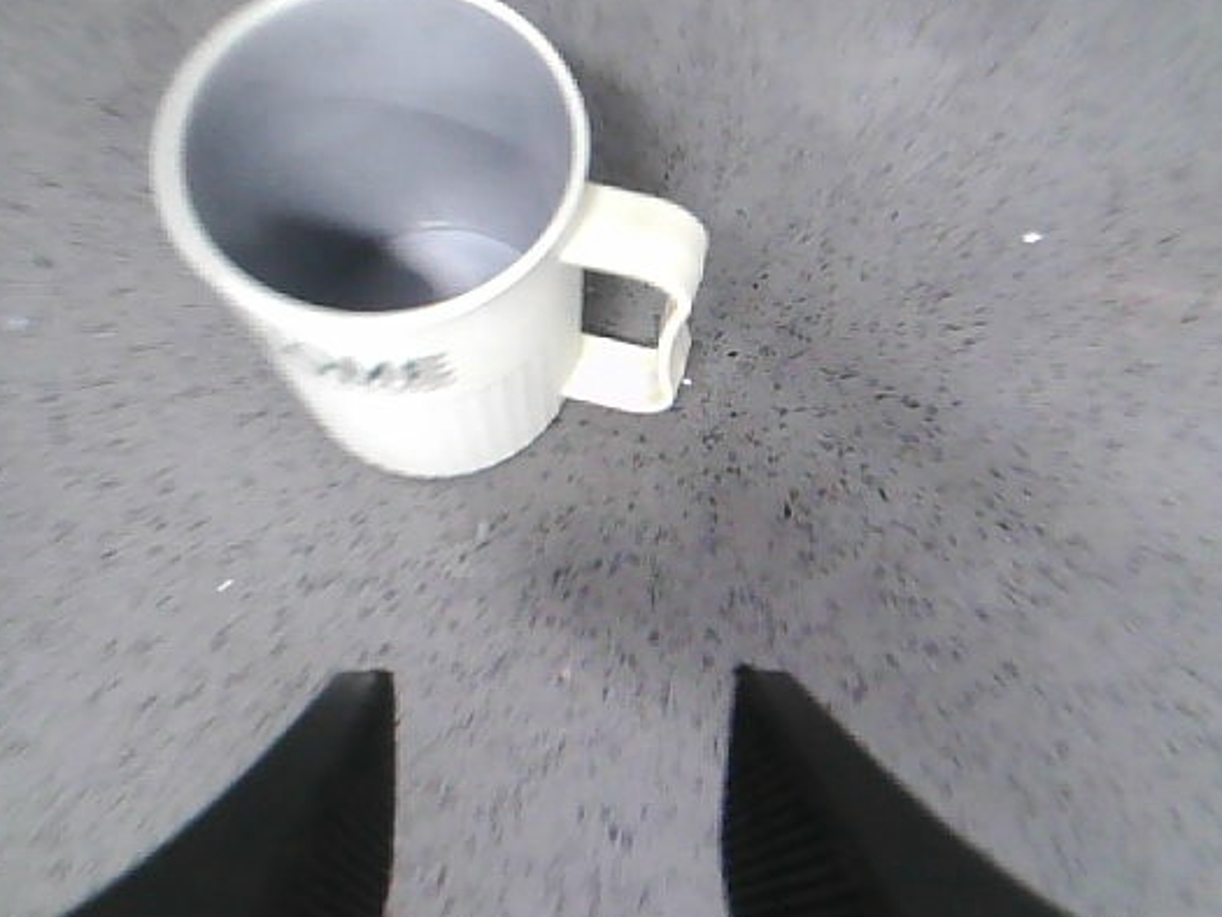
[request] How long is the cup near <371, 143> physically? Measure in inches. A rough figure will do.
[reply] 5
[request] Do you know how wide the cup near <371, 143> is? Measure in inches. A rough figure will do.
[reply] 3
